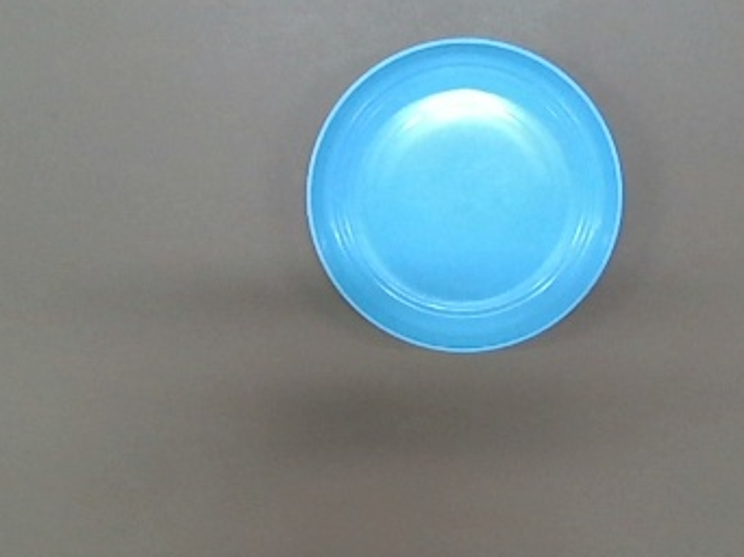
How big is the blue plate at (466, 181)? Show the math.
Physical size ≈ 19.7 cm
Edges: (307, 195), (621, 195)
Apparent size = 621 - 307 = 314 px
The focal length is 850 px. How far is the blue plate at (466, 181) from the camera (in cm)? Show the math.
Depth = focal length × physical size / apparent size = 850 × 19.7 / 314 = 53.3 cm
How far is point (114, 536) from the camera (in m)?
0.599
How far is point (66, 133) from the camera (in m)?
0.546
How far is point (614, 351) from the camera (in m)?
0.573
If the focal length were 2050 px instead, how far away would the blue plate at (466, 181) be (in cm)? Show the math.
Depth = focal length × physical size / apparent size = 2050 × 19.7 / 314 = 128.6 cm
